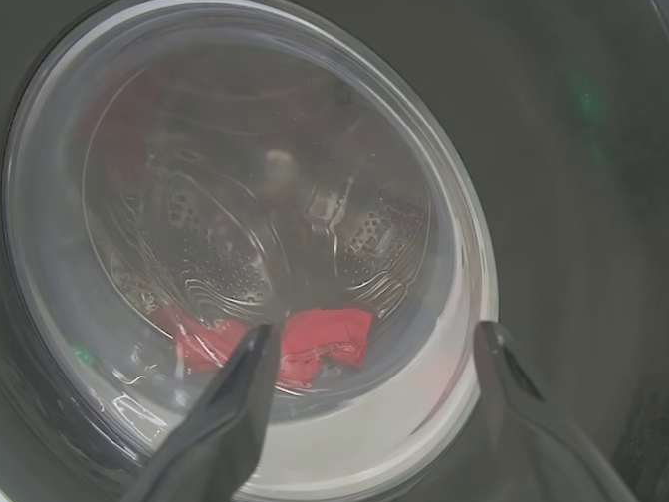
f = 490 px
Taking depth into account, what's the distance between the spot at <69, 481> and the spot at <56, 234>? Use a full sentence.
The direct distance between the spot at <69, 481> and the spot at <56, 234> works out to 0.180 m.

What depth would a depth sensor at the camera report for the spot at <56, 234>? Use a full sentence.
Along the camera's viewing axis, the spot at <56, 234> is 0.360 m out.

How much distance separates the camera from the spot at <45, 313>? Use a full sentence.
The camera depth at the spot at <45, 313> is 0.364 m.

